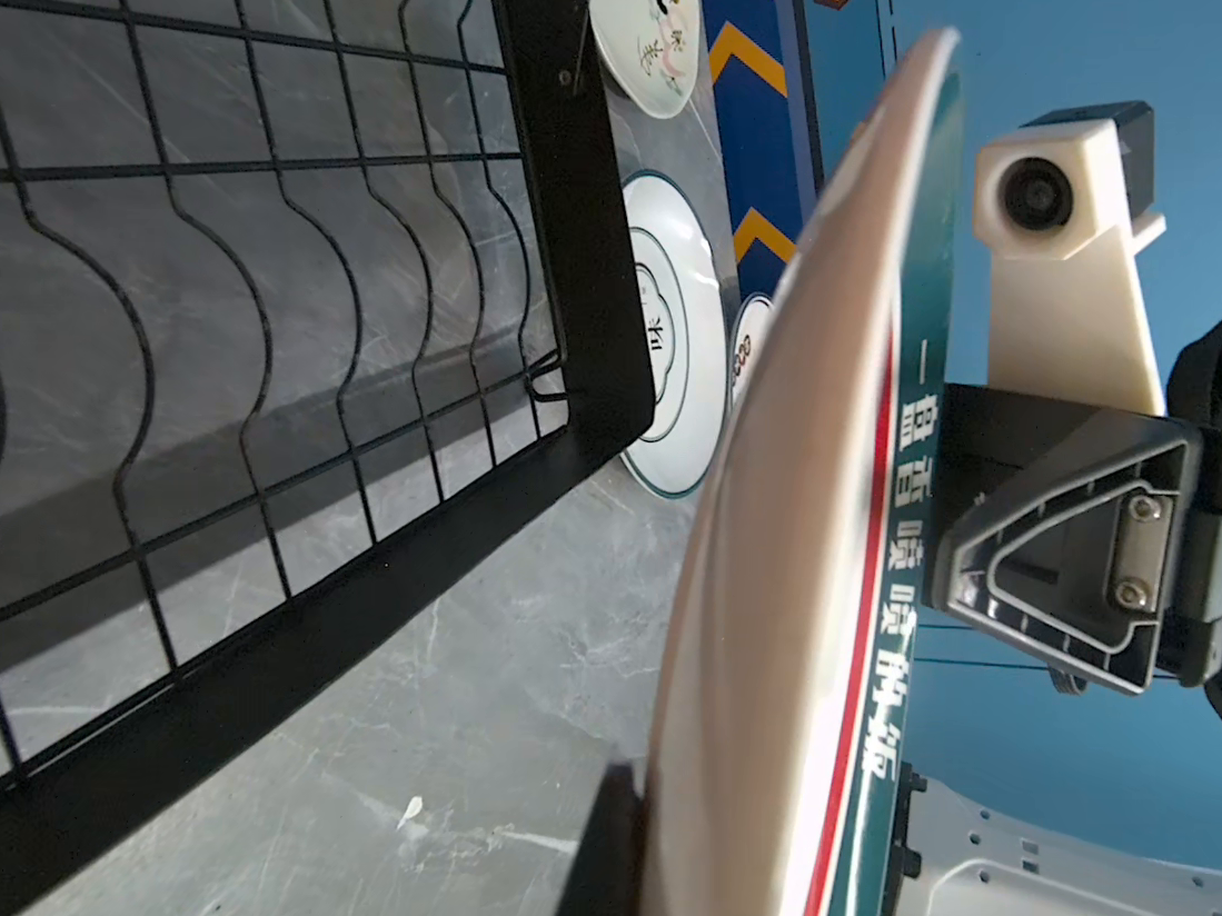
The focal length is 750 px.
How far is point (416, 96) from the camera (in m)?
0.320
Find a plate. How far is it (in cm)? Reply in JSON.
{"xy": [677, 279], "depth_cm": 54.1}
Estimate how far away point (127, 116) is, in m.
0.213
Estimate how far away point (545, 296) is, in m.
0.404
